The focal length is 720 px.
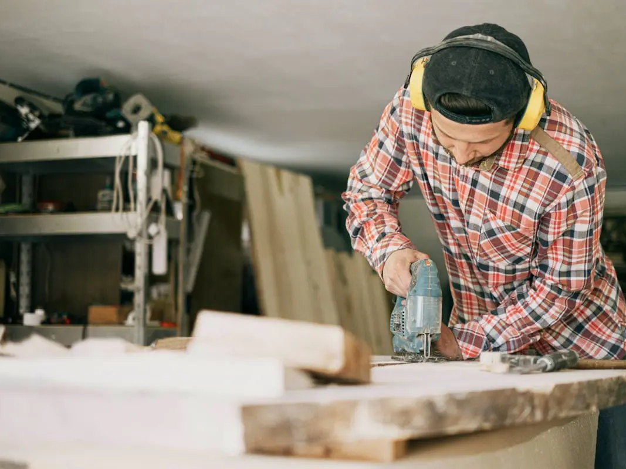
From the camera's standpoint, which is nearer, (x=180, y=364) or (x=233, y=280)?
(x=180, y=364)

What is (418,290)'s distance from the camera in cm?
175

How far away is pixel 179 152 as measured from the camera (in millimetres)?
4317

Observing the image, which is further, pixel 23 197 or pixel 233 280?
pixel 233 280

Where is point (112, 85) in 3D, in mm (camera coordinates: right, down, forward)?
(-1252, -935, 4554)

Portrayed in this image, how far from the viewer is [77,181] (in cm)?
471

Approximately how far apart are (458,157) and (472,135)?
0.11 metres

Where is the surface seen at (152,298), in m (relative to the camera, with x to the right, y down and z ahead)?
(-1.03, 0.41, 4.68)

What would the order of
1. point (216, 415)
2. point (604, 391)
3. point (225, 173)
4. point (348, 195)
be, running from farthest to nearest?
1. point (225, 173)
2. point (348, 195)
3. point (604, 391)
4. point (216, 415)

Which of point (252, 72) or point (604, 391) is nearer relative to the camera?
point (604, 391)

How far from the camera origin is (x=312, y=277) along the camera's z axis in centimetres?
650

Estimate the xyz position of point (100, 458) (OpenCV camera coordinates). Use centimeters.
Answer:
(-25, 26, 86)

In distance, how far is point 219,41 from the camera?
12.4ft

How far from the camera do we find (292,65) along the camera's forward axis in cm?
420

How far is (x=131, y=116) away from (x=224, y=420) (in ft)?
12.0

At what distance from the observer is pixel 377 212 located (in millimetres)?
2118

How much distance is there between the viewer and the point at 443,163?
1.97 metres

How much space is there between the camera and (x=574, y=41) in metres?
3.65

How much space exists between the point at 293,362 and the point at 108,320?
3381 millimetres

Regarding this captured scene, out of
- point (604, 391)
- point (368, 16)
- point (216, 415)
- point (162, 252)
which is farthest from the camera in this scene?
point (162, 252)

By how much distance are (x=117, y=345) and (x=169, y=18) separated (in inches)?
107

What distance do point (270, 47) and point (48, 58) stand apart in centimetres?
126

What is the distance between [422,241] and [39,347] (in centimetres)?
835
